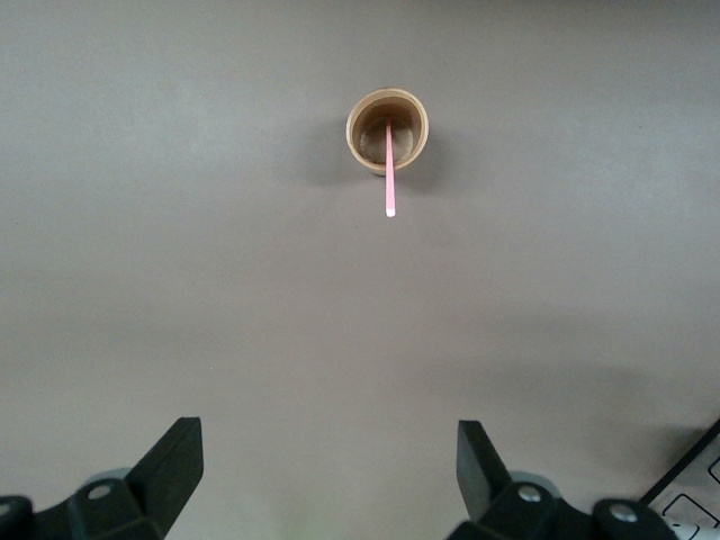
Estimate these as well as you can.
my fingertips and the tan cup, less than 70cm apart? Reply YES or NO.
YES.

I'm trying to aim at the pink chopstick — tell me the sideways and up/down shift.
4.4cm to the right, then 18.3cm up.

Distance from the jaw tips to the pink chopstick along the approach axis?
36.2cm.

